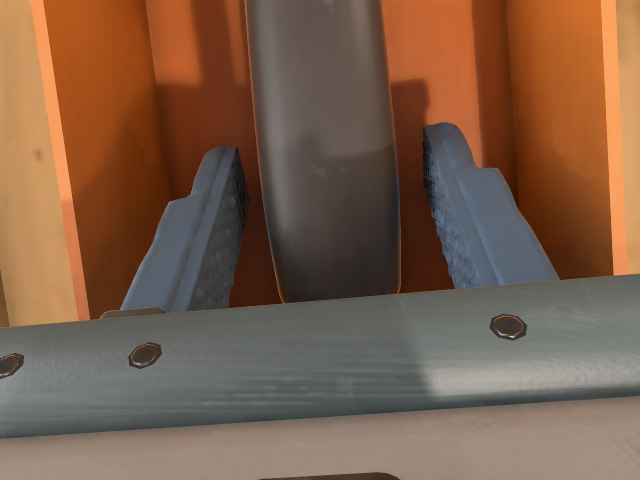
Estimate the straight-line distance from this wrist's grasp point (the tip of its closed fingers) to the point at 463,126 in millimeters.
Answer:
53

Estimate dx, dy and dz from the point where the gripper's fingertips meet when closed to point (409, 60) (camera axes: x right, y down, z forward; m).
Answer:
(0.027, -0.039, 0.019)

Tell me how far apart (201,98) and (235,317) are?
129mm

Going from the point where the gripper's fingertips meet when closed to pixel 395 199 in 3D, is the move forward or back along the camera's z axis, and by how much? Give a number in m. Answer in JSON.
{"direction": "back", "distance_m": 0.030}

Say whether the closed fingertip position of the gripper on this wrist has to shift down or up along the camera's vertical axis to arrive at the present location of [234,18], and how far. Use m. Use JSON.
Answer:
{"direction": "up", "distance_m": 0.054}

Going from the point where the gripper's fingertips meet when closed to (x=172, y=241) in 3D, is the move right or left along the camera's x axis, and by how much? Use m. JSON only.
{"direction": "left", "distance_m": 0.038}

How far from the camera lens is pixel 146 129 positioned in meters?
0.176

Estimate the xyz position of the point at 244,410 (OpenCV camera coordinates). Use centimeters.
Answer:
(-0.9, 2.1, 6.5)

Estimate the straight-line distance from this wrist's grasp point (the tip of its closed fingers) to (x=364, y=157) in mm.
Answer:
35

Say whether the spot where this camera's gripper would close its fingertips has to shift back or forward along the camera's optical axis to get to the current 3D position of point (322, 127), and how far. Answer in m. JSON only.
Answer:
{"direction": "back", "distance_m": 0.034}

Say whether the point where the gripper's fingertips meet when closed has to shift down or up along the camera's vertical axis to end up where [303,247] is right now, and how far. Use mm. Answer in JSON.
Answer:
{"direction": "down", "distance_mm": 25}

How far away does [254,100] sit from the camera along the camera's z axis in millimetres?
134

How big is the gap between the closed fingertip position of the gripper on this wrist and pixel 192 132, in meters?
0.059

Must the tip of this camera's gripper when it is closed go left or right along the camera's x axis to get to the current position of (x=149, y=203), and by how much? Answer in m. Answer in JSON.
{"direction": "left", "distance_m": 0.060}

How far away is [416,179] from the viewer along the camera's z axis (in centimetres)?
18.6

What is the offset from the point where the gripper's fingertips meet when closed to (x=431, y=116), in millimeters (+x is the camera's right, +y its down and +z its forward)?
(35, -20, 21)

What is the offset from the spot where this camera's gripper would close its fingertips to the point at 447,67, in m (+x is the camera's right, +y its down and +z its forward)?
(0.040, -0.036, 0.019)

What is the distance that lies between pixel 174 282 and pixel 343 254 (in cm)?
4.3

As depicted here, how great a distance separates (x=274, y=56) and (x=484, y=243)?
6.9 cm

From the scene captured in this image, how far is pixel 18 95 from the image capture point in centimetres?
19.5
